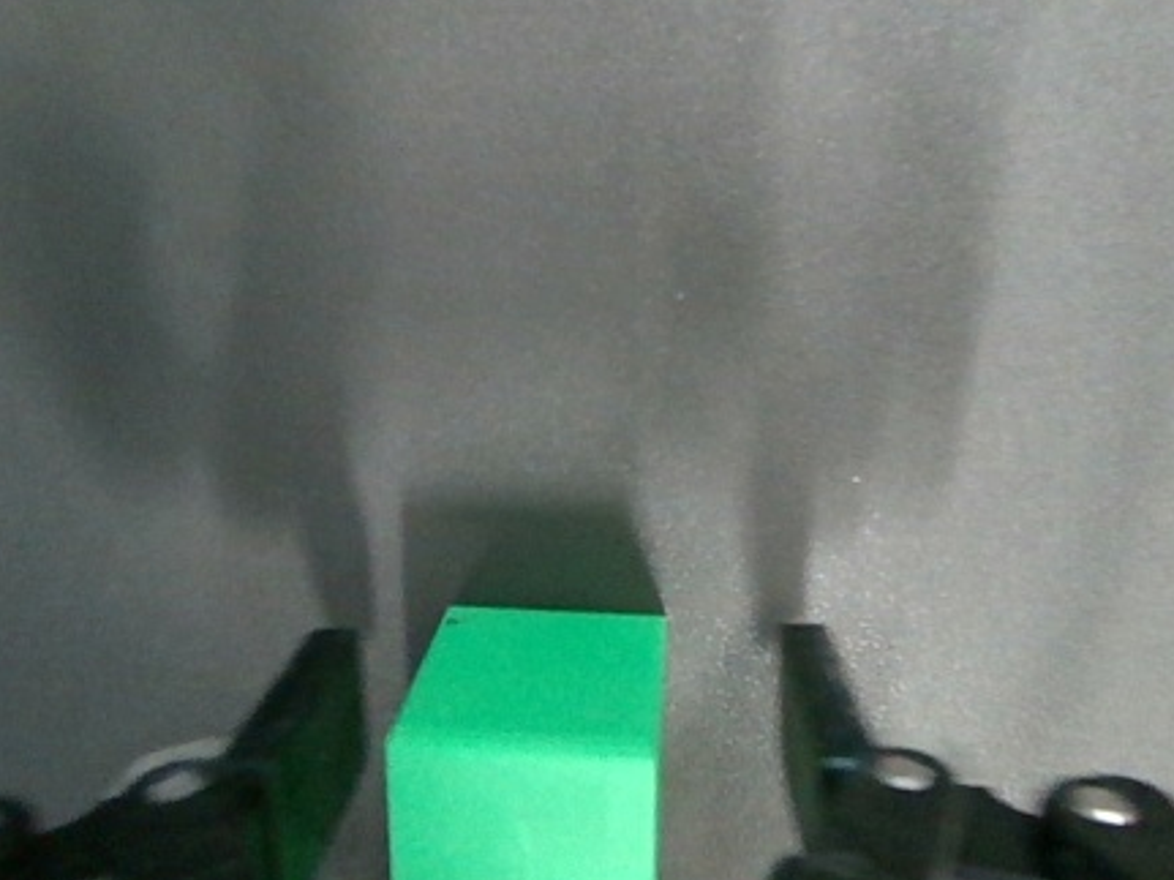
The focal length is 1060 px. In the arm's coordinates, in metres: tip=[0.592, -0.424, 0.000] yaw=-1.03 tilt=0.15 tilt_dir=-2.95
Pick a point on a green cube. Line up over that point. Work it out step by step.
Green cube: pixel (529, 780)
Spot straight below the gripper: (571, 721)
Offset right in the image ≈ 0.000 m
Offset up in the image ≈ 0.017 m (measured parallel to the ground, though from here the point appears below the landing spot)
Image right, in the arm's axes = (cos(yaw), sin(yaw)) = (cos(-1.03), sin(-1.03)) = (0.515, -0.857)
Image up, in the arm's axes = (-sin(yaw), cos(yaw)) = (0.857, 0.515)
Move = offset right · image right + offset up · image up = 0.000 · (0.515, -0.857) + 0.017 · (0.857, 0.515) = (0.015, 0.009) m
New position = tip + move = (0.592, -0.424) + (0.015, 0.009) = (0.607, -0.415) m
Length of the move = √(0.015² + 0.009²) = 0.017 m
Lined up to begin with (within 0.02 m)? 0.017 < 0.02, so yes
